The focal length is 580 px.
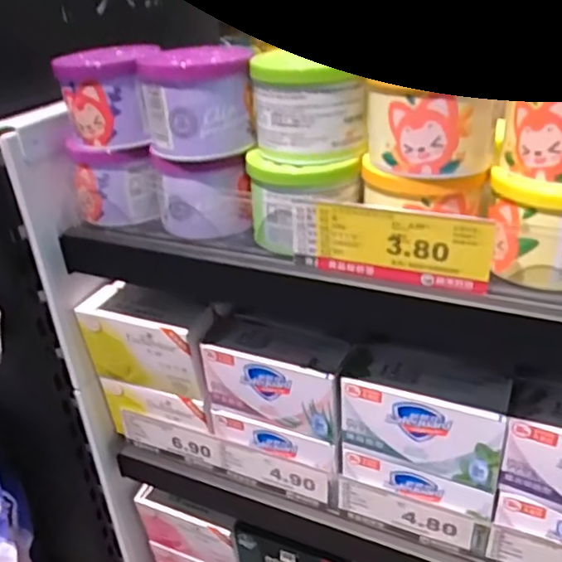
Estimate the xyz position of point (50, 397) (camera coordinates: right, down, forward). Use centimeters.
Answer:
(-17.7, 8.9, 44.2)

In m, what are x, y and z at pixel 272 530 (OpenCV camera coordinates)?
(-0.007, 0.207, 0.476)

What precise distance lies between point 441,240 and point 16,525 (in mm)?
443

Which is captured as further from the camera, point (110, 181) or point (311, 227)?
point (110, 181)

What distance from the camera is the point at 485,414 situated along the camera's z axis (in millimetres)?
326

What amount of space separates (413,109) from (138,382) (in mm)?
289

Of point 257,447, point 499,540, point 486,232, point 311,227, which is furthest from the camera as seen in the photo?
point 257,447

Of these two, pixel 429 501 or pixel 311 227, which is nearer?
pixel 311 227

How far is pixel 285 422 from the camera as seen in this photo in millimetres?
400

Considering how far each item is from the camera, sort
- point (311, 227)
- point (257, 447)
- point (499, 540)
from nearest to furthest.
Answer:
point (311, 227) < point (499, 540) < point (257, 447)

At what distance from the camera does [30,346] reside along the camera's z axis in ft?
1.348

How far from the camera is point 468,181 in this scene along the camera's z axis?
28.9 centimetres

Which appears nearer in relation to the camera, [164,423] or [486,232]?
[486,232]

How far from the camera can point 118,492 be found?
517 millimetres

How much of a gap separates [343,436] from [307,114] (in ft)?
0.685

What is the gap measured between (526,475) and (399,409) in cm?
8.0

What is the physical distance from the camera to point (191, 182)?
13.46 inches

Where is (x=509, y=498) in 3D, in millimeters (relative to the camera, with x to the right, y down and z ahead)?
(139, 132, 350)

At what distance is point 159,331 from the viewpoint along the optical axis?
0.397m

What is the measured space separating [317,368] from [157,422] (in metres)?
0.163

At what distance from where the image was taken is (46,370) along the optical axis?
42.6 cm

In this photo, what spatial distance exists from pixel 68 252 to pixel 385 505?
27.4 cm

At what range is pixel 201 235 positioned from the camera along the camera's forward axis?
0.357 meters
